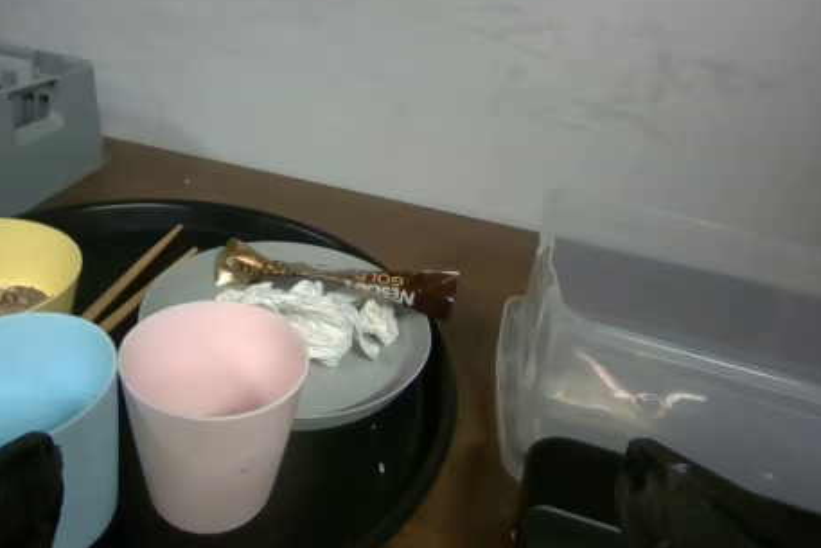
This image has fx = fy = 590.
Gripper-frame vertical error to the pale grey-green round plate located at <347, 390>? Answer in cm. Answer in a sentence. Go 15.3 centimetres down.
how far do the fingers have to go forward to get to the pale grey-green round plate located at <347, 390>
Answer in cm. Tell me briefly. Roughly 21.6 centimetres ahead of the tips.
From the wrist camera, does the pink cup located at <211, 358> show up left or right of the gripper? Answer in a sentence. The answer is left.
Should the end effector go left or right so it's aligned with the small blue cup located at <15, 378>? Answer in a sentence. Pretty sure it's left.
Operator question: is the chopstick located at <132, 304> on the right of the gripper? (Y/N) N.
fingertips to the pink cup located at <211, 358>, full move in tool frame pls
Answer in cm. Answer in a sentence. The fingertips will meet the pink cup located at <211, 358> after a gripper-frame move of 5.9 centimetres left, 8.6 centimetres down and 15.4 centimetres forward.
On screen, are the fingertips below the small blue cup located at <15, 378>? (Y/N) Y.
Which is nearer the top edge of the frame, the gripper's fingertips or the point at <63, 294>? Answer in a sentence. The point at <63, 294> is closer to the top edge than the gripper's fingertips.
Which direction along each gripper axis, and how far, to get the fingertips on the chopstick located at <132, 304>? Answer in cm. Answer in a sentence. Go 14.0 centimetres left, 12.5 centimetres down and 27.1 centimetres forward.
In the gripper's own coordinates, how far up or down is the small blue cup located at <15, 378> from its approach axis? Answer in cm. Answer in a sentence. Move 7.7 centimetres down.
